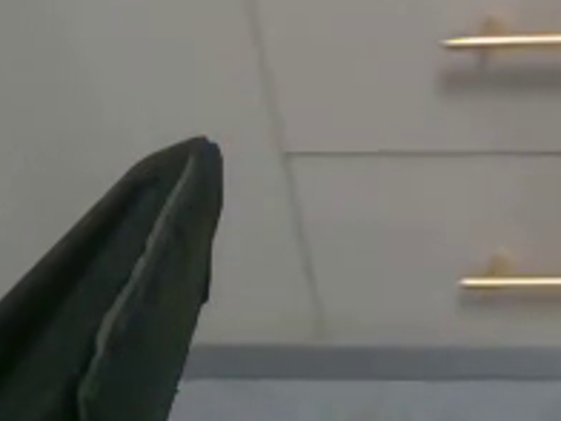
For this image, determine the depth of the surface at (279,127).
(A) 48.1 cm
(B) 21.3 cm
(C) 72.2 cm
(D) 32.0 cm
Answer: C
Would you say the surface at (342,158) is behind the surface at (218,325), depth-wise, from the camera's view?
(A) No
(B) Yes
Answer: A
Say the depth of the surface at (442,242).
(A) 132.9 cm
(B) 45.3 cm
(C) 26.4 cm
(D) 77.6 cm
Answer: D
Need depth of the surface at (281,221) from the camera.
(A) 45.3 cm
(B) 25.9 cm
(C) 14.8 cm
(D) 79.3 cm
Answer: D
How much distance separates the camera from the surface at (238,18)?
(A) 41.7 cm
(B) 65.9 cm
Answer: B
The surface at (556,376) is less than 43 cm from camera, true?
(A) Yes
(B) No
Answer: B
